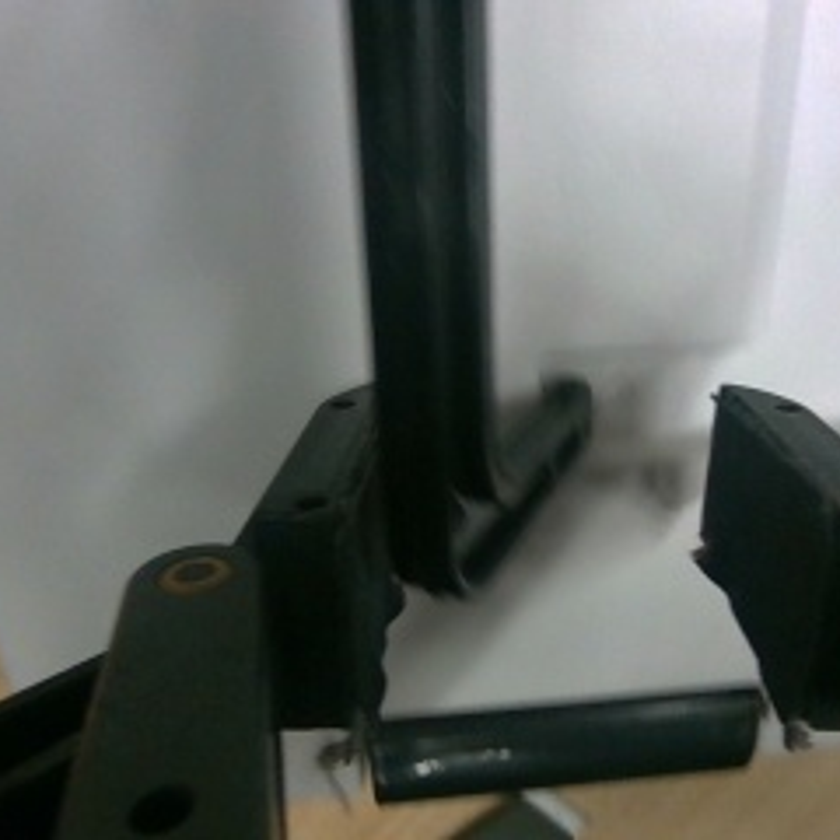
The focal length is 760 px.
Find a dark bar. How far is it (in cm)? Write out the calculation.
Position in the image: (680, 733)
Opposite edges: (371, 762), (758, 727)
Apparent size = sqrt((758 - 371)^2 + (762 - 727)^2) = 389 px
Real size: about 6.8 cm
Depth = focal length * real size / apparent size = 760 * 6.8 / 389 = 13.3 cm
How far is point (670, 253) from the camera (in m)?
0.107
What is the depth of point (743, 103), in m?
0.101
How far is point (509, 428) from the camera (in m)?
0.111
